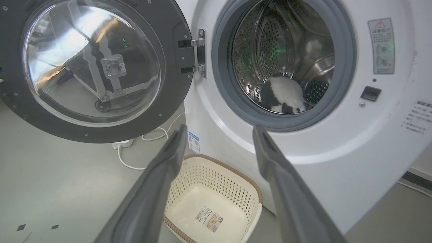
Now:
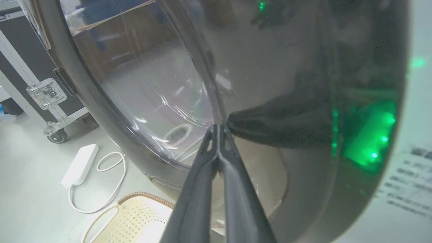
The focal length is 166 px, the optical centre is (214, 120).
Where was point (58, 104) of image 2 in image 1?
[119, 77]
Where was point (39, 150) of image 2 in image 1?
hidden
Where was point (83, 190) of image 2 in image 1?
[131, 152]
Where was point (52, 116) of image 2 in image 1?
[111, 86]
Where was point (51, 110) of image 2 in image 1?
[111, 81]
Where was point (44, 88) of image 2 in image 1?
[113, 61]
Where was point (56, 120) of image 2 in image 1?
[113, 91]
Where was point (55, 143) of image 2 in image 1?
[98, 111]
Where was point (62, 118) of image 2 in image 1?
[117, 90]
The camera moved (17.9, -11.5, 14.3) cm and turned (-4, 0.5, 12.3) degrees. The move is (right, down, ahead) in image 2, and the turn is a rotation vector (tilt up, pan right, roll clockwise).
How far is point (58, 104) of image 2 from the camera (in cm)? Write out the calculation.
Match in image 1: (119, 77)
Lens distortion: too large to triangulate
Estimated depth ≈ 84.6 cm
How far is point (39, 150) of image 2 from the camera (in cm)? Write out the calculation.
Match in image 1: hidden, so can't triangulate
Estimated depth ≈ 100.9 cm
